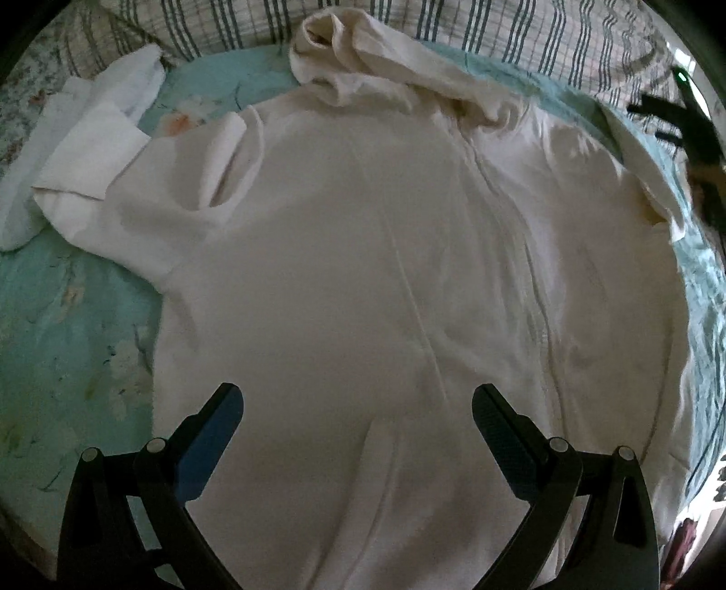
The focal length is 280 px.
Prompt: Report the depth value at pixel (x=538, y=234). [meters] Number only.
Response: 0.197

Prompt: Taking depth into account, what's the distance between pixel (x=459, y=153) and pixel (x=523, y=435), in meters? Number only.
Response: 0.238

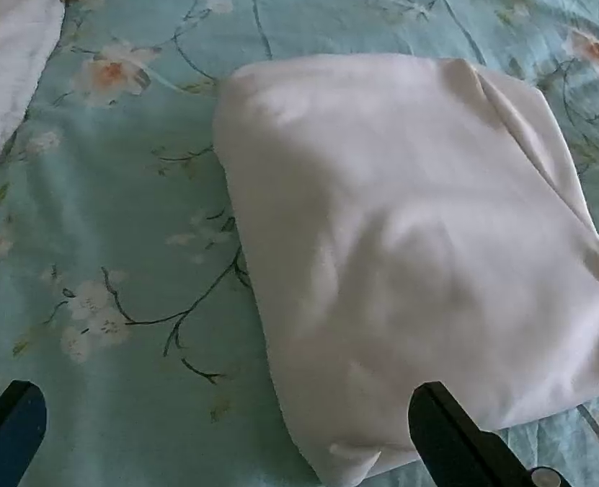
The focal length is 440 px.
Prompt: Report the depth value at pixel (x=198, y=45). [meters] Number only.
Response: 0.442

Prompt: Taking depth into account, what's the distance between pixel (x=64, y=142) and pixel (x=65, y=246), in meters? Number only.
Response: 0.133

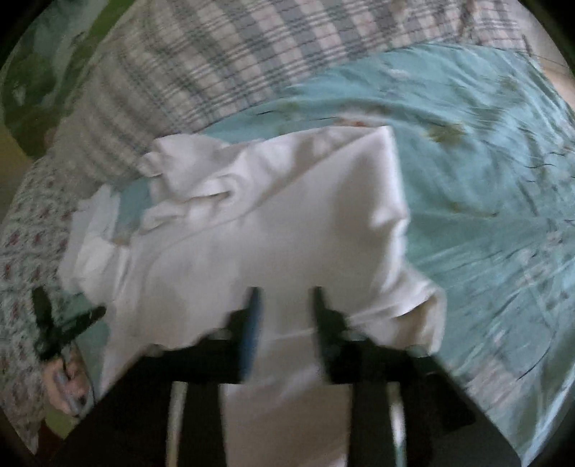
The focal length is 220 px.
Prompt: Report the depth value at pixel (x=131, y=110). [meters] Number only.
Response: 0.350

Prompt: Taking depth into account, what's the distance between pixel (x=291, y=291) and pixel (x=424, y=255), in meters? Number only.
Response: 0.120

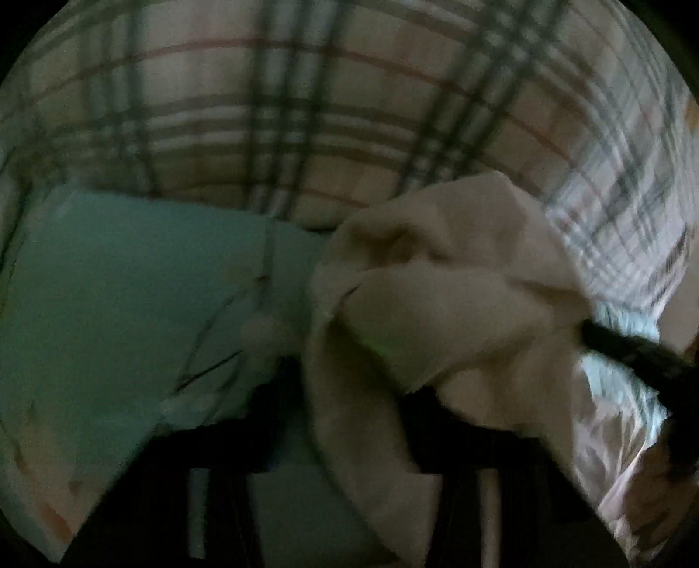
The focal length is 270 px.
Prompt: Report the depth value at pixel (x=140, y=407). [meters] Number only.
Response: 0.078

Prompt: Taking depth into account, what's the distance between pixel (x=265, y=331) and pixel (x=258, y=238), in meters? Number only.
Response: 0.043

